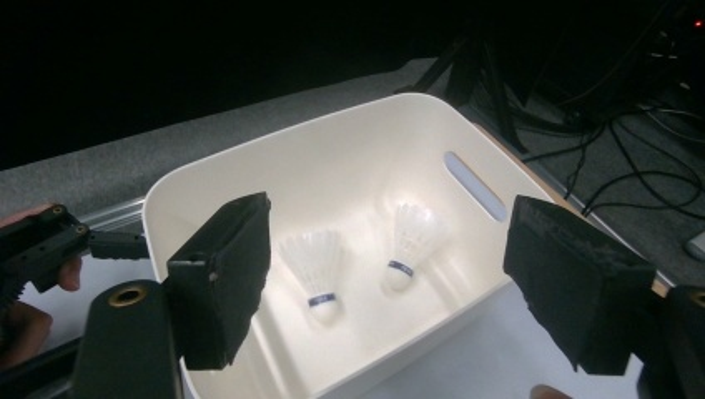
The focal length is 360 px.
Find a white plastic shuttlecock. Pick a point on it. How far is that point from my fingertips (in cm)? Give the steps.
Where the fingertips would meet: at (380, 220), depth ~ 11.2 cm
White plastic shuttlecock: at (310, 250), depth ~ 38.7 cm
Ahead = object depth - fingertip depth = 38.7 - 11.2 = 27.5 cm
Right of the fingertips ~ -5.4 cm
Down from the fingertips ~ 4.8 cm
Total distance = sqrt(ahead**2 + right**2 + down**2) = sqrt(27.5**2 + (-5.4)**2 + 4.8**2) = 28.4 cm
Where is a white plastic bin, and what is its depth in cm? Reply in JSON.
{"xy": [361, 162], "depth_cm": 36.7}
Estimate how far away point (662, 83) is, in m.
1.570
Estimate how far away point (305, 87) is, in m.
1.371
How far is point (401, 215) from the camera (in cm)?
37.4
